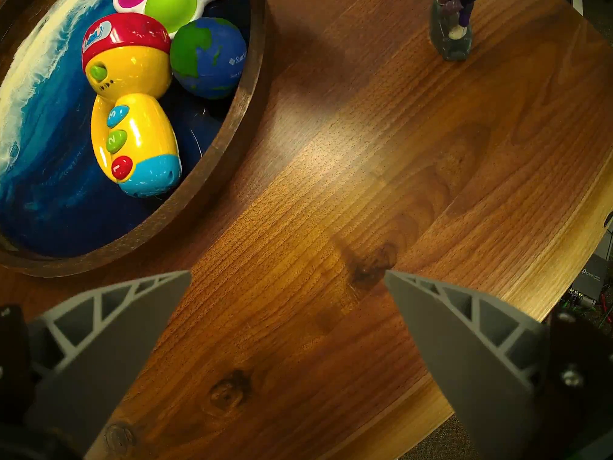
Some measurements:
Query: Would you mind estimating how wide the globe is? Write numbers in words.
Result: six centimetres
